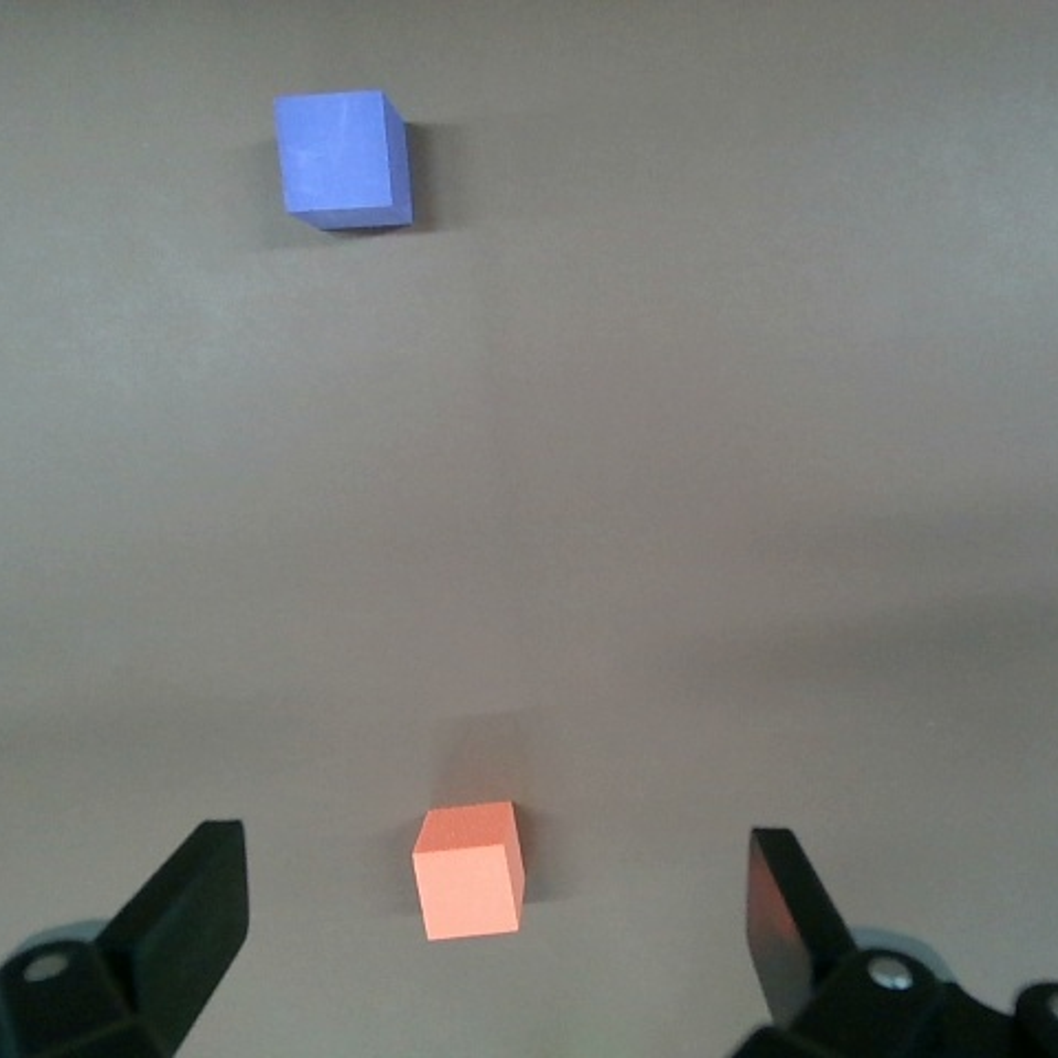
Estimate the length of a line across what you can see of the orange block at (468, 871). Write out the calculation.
True size ≈ 8.1 cm
Endpoints: (462, 808), (475, 935)
Size in the image = √((475 - 462)² + (935 - 808)²) = 128 px
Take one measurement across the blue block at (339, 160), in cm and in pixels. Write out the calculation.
True size ≈ 6.9 cm
Endpoints: (281, 165), (406, 156)
Size in the image = √((406 - 281)² + (165 - 156)²) = 125 px
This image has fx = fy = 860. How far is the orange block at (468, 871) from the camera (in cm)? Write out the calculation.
Distance = focal length · true size / size in the image = 860 · 8.1 / 128 = 54.4 cm
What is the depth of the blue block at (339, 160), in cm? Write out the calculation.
Distance = focal length · true size / size in the image = 860 · 6.9 / 125 = 47.5 cm
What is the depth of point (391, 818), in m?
0.60
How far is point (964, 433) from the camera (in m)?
0.55
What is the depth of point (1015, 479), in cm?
55.0
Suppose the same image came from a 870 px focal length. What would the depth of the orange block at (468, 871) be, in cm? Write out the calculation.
Distance = focal length · true size / size in the image = 870 · 8.1 / 128 = 55.1 cm
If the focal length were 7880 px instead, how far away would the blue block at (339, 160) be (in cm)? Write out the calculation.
Distance = focal length · true size / size in the image = 7880 · 6.9 / 125 = 435.0 cm
